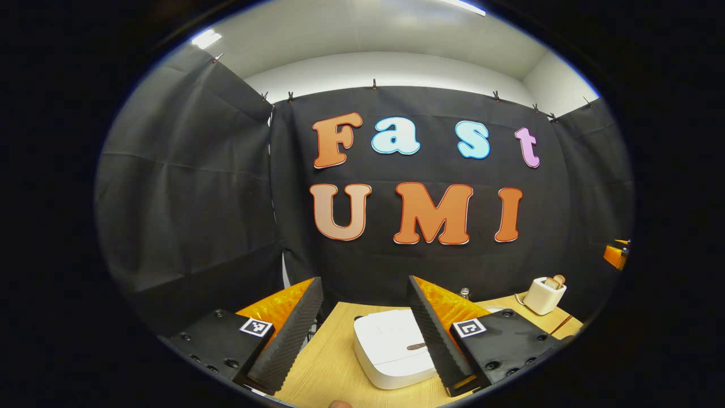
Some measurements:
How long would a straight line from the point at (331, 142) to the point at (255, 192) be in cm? 47.0 centimetres
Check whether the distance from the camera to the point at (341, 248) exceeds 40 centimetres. Yep
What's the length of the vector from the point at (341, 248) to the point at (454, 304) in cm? 79.9 centimetres
